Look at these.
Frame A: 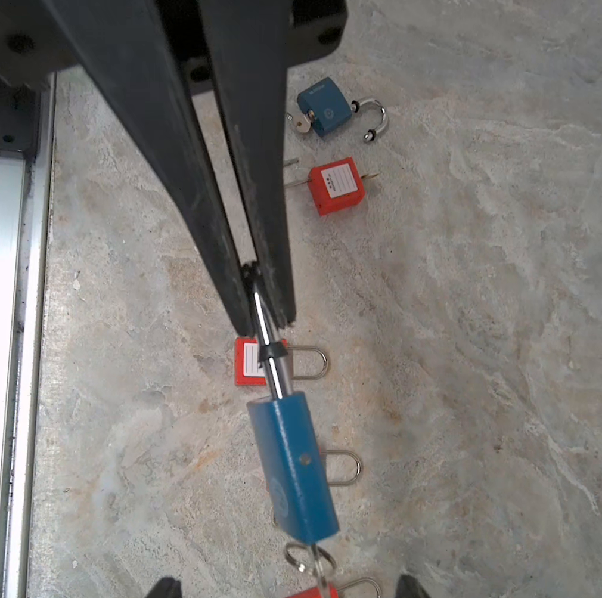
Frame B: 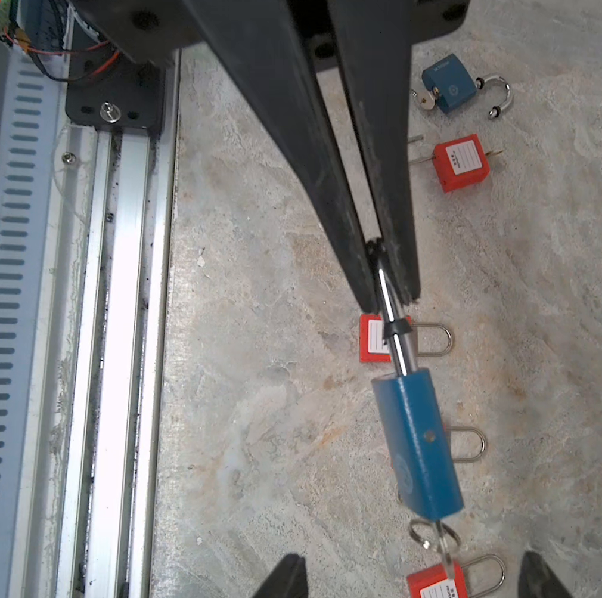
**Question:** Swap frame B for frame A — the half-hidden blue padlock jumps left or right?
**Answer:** left

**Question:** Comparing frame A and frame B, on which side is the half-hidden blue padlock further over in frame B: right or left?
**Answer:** right

